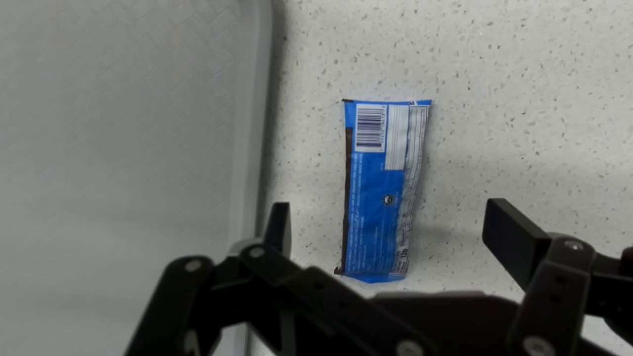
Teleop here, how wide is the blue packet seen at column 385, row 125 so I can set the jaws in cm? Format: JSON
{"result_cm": 4.8}
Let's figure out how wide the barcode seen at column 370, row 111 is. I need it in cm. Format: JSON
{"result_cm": 1.8}
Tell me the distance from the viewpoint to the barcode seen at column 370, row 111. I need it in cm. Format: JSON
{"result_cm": 22.3}
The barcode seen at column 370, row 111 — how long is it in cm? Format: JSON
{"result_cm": 2.9}
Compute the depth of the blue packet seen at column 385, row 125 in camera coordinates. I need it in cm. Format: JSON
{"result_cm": 22.4}
